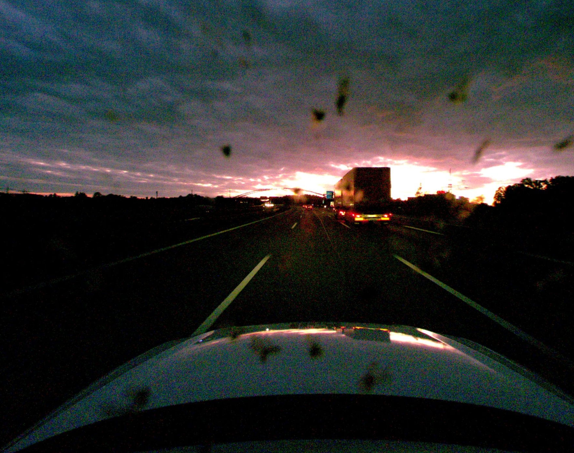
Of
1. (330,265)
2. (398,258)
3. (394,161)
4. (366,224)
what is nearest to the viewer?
(330,265)

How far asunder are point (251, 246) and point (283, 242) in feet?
4.68

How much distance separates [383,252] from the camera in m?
9.45

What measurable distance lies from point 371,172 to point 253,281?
15210mm

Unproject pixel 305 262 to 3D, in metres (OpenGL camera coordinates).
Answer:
(0.49, -0.92, -8.19)

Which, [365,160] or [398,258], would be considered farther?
[365,160]

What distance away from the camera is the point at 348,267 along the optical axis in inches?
296

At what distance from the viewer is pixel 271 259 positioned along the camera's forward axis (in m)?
8.86

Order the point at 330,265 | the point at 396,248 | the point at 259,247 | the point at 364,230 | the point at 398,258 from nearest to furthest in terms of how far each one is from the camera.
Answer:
1. the point at 330,265
2. the point at 398,258
3. the point at 396,248
4. the point at 259,247
5. the point at 364,230

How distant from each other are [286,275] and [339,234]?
9044 millimetres

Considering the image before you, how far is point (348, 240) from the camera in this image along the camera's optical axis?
1297cm

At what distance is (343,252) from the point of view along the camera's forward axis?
31.4 feet

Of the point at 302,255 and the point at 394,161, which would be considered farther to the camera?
the point at 394,161

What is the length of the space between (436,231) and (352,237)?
521cm

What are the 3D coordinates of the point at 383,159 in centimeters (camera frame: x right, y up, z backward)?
(610, 416, -1945)

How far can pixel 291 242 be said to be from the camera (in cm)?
1260

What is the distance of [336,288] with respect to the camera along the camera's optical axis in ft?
18.4

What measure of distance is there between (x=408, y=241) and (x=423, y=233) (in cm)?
336

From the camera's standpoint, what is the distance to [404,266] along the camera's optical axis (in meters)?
7.23

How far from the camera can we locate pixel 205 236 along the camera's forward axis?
1548 cm

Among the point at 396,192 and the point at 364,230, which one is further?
the point at 396,192

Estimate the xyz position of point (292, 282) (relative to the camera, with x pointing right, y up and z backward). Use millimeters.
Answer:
(117, -1059, -6201)

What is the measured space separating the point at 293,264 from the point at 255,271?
3.70 feet
